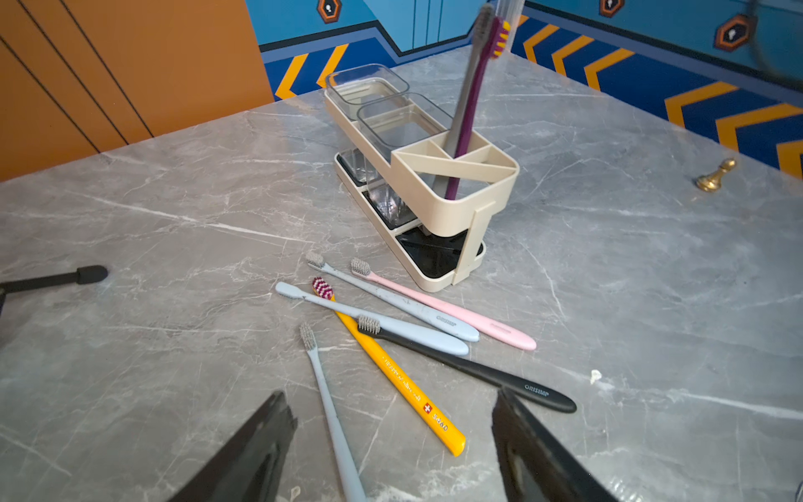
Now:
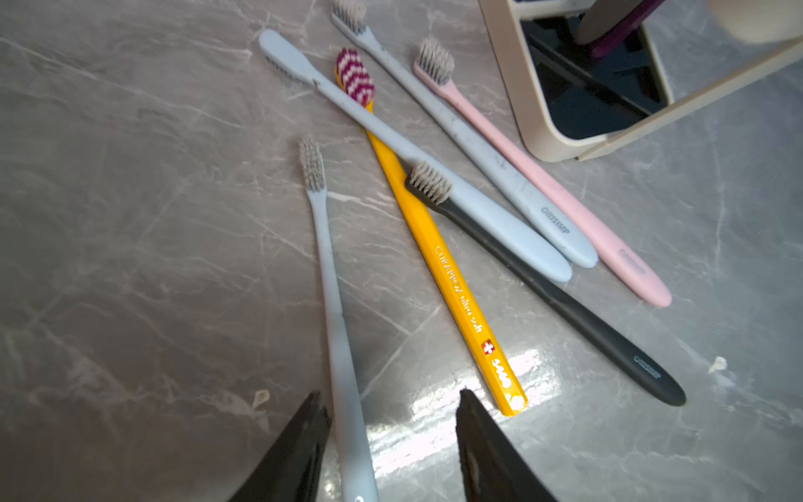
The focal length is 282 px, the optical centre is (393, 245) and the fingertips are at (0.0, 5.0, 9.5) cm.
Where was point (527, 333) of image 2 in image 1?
[456, 394]
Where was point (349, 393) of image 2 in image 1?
[350, 471]
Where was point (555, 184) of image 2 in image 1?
[442, 301]
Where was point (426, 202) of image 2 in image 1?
[371, 335]
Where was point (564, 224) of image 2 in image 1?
[452, 321]
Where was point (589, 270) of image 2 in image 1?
[480, 342]
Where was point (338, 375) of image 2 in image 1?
[341, 459]
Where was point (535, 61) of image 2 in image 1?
[409, 249]
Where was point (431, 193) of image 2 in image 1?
[370, 329]
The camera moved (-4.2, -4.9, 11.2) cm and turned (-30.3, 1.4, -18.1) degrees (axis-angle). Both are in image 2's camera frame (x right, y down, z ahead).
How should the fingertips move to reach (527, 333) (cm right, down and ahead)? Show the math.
Same point in image 1: (456, 394)
Lens distortion: small
Without the rotation = (456, 394) rotated by (30.3, -1.4, 18.1) degrees = (420, 244)
Shift in x = 420 - 527 = -107 px
Pixels from centre = 420 - 393 = 27 px
Depth = (focal length × move right - pixels from centre × move ahead) / shift = (282 × (-4.2) - 27 × 11.2) / (-107) = (-1184.4 - 302.4) / (-107) = -1486.8 / (-107) = 13.9 cm
Right of the camera ≈ 6.6 cm
Down from the camera ≈ 4.0 cm
Offset = (right, down, depth) - fingertips = (6.6, 4.0, 13.9) - (0.0, 5.0, 9.5) = (6.6, -1.0, 4.4) cm
Between the fingers? no
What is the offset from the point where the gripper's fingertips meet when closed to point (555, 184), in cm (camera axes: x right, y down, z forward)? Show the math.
Same point in image 1: (442, 301)
Lens distortion: small
Without the rotation = (442, 301) rotated by (30.3, -1.4, 18.1) degrees = (440, 162)
Shift in x = 440 - 555 = -115 px
Pixels from centre = 440 - 393 = 47 px
Depth = (focal length × move right - pixels from centre × move ahead) / shift = (282 × (-4.2) - 47 × 11.2) / (-115) = (-1184.4 - 526.4) / (-115) = -1710.8 / (-115) = 14.9 cm
Right of the camera = (x - centre x) × depth / focal length = (555 - 393) × 14.9 / 282 = 8.6 cm
Down from the camera = (y - centre y) × depth / focal length = (184 - 245) × 14.9 / 282 = -3.2 cm
Offset = (right, down, depth) - fingertips = (8.6, -3.2, 14.9) - (0.0, 5.0, 9.5) = (8.6, -8.2, 5.4) cm
Between the fingers? no
